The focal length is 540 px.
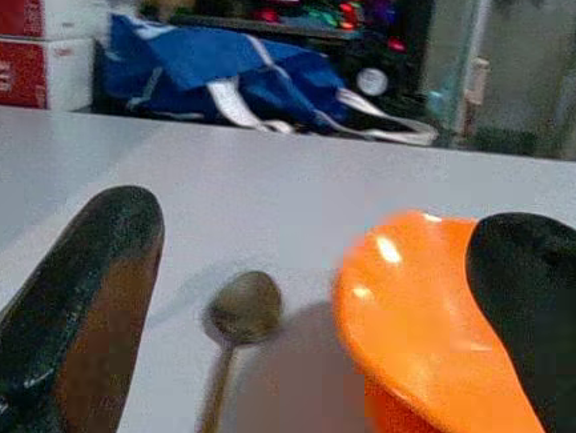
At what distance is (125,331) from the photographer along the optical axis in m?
0.081

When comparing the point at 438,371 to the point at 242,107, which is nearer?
the point at 438,371

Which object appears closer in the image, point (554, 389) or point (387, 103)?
point (554, 389)

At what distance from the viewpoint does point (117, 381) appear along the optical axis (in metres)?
0.081

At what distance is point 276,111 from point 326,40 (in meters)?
0.238

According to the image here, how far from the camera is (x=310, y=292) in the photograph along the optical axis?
321 millimetres

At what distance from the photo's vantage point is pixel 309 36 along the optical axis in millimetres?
957

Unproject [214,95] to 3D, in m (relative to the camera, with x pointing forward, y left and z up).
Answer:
(0.753, 0.103, 0.171)

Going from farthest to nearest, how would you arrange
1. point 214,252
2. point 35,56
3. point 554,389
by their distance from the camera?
point 35,56, point 214,252, point 554,389

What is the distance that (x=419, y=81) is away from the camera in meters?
1.086

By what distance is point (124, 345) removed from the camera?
81 millimetres

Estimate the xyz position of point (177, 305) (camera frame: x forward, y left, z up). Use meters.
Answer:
(0.299, 0.061, -0.049)

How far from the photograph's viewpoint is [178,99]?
2.514 feet

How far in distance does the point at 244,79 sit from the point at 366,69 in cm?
24.9

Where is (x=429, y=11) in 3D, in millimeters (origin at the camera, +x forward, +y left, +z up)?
(1042, -276, 401)

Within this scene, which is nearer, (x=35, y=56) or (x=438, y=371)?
(x=438, y=371)

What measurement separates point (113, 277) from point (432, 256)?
0.229 meters

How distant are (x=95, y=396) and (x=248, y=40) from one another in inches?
29.94

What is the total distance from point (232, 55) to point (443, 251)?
568 mm

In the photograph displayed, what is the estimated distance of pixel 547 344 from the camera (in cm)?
8.3

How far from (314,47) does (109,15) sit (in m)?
0.350

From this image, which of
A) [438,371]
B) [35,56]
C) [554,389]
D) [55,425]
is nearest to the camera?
[55,425]

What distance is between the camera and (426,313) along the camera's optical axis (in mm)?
261
